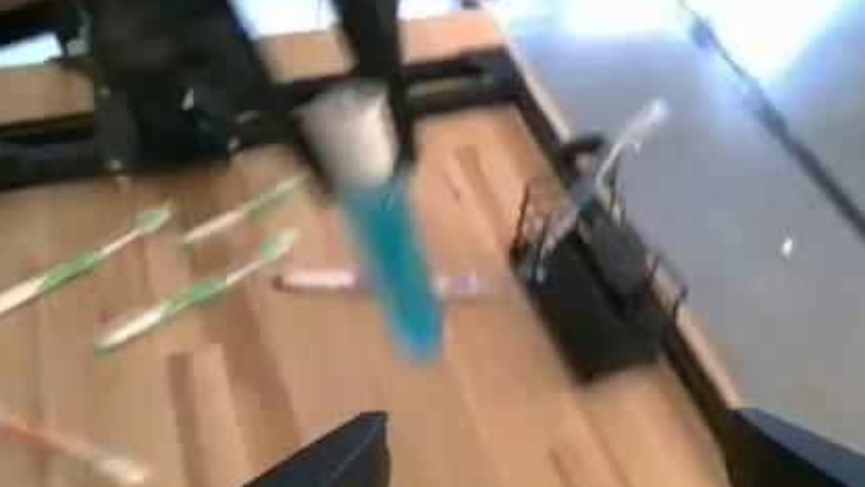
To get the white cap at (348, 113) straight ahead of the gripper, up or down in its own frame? Up
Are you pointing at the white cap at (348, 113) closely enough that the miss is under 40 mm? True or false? False
